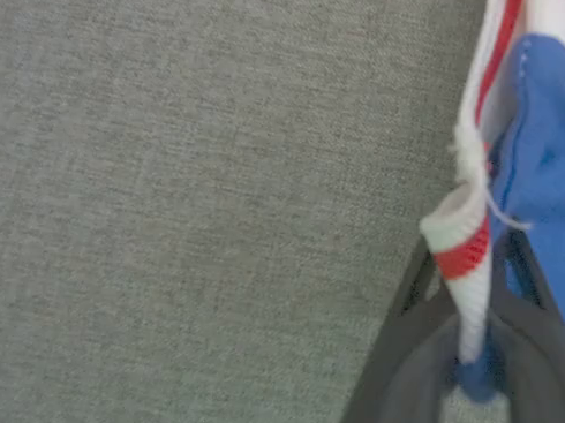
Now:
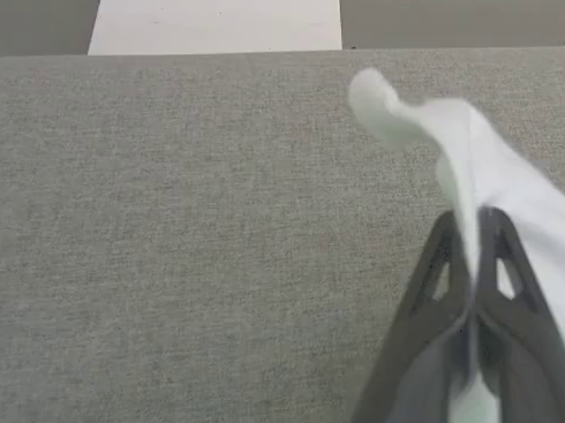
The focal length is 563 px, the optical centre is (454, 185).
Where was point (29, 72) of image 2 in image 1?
out of view
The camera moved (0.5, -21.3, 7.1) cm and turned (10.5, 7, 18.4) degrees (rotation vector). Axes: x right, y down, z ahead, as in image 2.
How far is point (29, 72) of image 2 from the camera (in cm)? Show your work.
In image 1: out of view, so can't triangulate
Depth by eye ≈ 23.9 cm
